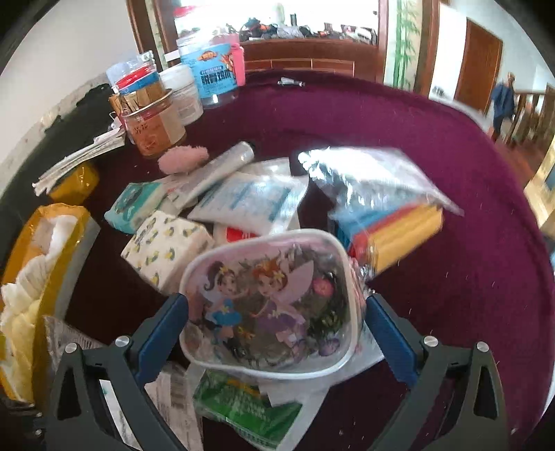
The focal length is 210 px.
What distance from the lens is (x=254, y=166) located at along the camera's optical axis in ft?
0.719

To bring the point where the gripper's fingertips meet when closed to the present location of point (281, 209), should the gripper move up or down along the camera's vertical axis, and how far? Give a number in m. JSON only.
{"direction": "up", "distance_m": 0.054}

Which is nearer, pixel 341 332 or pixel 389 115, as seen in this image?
pixel 341 332

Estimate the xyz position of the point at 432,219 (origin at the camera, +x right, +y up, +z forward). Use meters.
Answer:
(0.125, 0.011, 0.138)

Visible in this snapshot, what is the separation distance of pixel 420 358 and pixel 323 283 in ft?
0.209

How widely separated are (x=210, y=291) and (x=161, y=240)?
0.059 meters

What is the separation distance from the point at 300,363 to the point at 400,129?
33.7 cm

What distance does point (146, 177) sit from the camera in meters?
0.237

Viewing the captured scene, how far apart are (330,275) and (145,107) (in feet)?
0.942

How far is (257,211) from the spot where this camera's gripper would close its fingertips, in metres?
0.062

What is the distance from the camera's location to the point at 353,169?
17.8cm

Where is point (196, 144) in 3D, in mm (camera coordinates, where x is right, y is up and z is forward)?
(-112, 124, 265)

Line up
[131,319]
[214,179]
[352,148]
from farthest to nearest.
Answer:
[352,148]
[214,179]
[131,319]

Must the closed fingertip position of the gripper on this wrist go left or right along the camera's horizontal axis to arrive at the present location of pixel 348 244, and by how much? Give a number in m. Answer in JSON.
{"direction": "right", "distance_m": 0.046}

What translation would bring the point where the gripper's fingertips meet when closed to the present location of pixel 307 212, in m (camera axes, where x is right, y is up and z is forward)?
(0.025, 0.054, 0.050)

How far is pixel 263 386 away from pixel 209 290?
0.215ft

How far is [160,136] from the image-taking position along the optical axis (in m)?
0.242

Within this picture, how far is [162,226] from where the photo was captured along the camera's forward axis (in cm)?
15.0

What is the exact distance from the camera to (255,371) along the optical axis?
3.65 inches

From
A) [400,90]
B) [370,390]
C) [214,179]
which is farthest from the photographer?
[400,90]

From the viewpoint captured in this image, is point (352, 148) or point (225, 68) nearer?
point (352, 148)

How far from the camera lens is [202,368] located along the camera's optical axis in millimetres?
105

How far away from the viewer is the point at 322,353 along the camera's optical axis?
9.6cm

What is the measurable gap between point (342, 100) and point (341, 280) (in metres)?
0.358

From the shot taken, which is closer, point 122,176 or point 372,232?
point 372,232

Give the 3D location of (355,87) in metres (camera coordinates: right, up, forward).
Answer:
(0.173, 0.320, 0.369)

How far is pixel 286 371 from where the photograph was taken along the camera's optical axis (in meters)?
0.094
